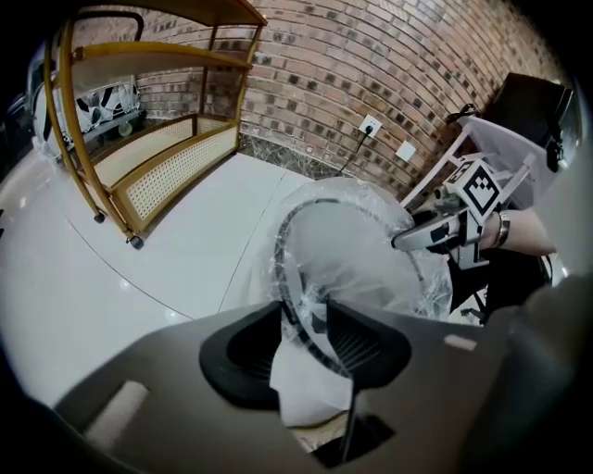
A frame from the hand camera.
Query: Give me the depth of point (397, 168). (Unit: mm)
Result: 660 mm
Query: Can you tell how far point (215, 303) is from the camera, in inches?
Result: 11.2 in
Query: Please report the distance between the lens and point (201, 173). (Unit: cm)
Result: 45.3 cm
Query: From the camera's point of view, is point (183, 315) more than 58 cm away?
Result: No
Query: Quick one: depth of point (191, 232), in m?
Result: 0.360 m
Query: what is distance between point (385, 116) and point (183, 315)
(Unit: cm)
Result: 103.3 cm
